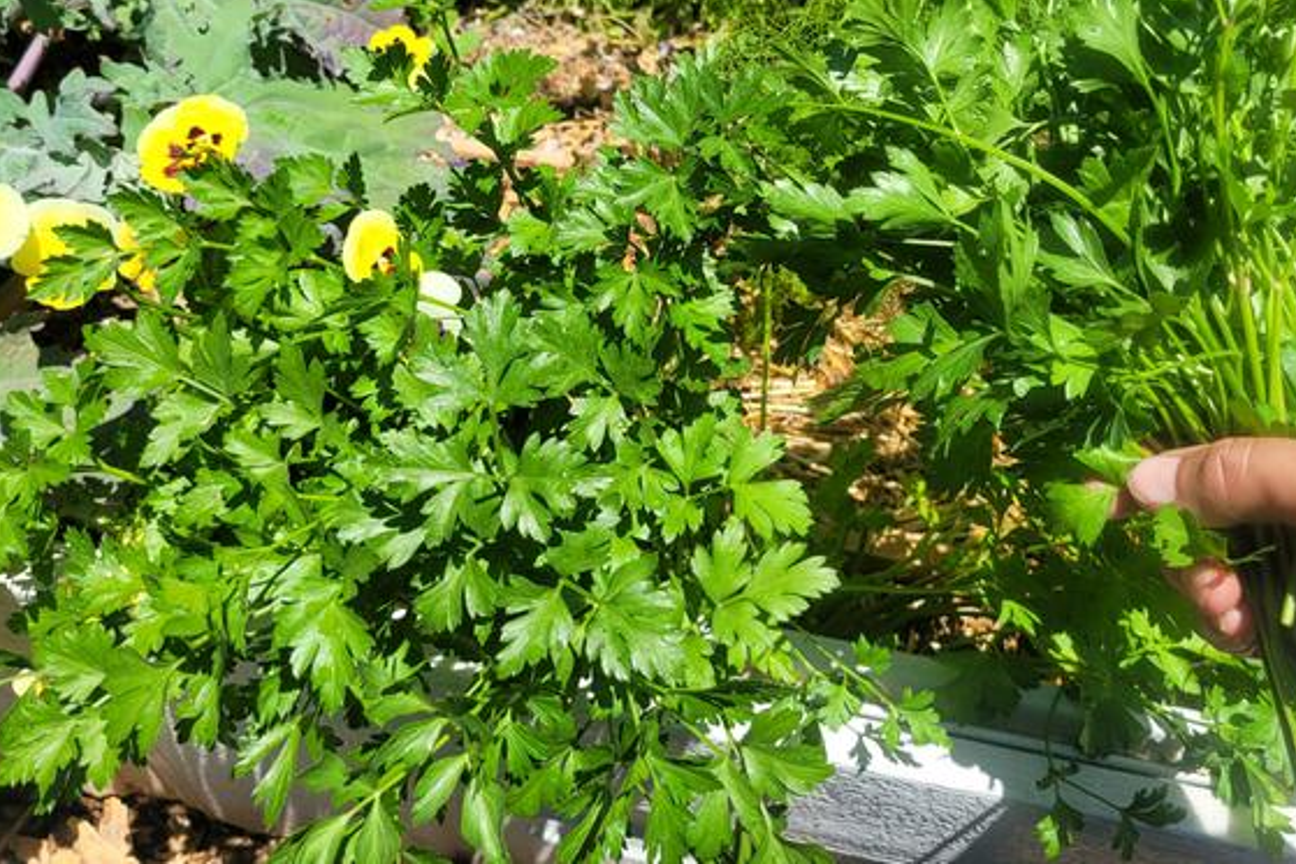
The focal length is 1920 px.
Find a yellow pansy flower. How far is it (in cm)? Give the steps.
Pixel: (188, 140)
Edges: (142, 167), (242, 110)
Size in pixels = sqrt((242 - 142)^2 + (167 - 110)^2) = 115 px
Actual size: about 4.6 cm
Depth = focal length * actual size / size in pixels = 1920 * 4.6 / 115 = 76.8 cm
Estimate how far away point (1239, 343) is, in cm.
61.6
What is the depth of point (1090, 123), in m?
0.64
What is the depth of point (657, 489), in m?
0.60
